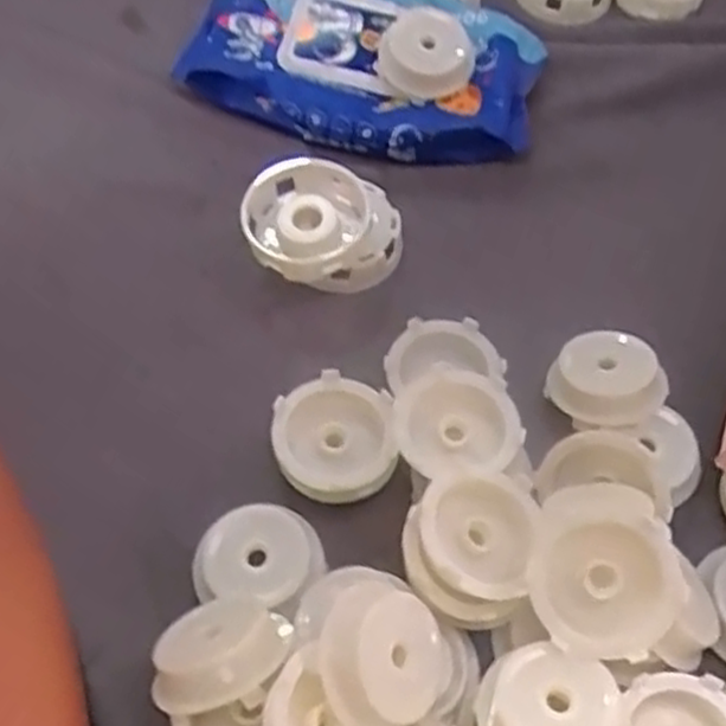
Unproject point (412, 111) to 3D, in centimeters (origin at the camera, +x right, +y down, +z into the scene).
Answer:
(2.7, -13.9, 47.8)

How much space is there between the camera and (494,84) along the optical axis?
489 mm

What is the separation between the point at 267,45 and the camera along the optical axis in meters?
0.503

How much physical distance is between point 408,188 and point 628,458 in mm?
199

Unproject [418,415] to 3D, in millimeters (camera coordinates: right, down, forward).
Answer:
(25, 24, 396)

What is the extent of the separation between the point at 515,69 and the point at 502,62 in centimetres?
1.1

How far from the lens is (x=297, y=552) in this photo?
36.7cm

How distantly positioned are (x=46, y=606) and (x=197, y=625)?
55 mm

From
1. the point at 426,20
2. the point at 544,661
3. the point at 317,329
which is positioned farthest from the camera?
the point at 426,20

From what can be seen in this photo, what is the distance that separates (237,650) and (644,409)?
0.209 metres

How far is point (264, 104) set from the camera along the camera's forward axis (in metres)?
0.496

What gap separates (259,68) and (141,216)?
108 millimetres

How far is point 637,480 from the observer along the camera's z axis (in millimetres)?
370

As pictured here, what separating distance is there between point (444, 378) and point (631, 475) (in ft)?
0.297

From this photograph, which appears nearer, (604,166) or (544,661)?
(544,661)

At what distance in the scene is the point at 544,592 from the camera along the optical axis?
321 mm

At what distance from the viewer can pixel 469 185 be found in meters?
0.491

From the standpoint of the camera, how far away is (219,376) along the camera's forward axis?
43.6 centimetres

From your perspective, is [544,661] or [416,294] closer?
[544,661]

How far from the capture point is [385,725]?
0.304 metres

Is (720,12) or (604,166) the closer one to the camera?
(604,166)

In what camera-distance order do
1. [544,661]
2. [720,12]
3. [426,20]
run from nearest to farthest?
[544,661] < [426,20] < [720,12]

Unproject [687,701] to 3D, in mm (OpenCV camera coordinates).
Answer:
(122, 127, 326)
